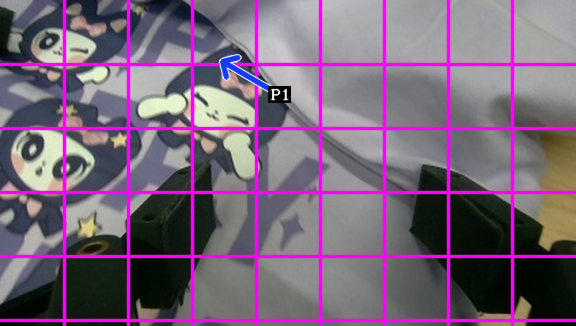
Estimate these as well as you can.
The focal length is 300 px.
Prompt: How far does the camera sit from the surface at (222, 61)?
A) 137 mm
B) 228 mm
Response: A) 137 mm

